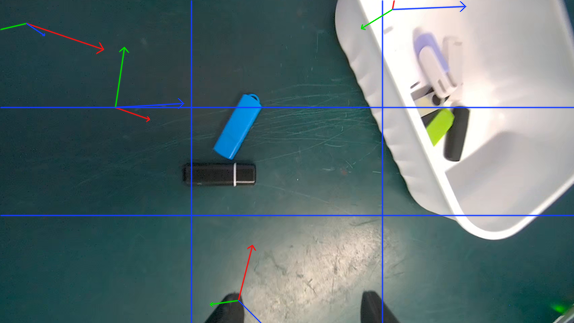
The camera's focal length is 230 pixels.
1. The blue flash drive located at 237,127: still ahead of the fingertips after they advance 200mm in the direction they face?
nope
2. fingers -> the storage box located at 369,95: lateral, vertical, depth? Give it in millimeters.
right 56, up 44, forward 136
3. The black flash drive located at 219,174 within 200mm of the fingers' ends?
yep
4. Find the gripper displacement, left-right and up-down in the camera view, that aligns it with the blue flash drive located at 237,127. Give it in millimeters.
left 54, up 26
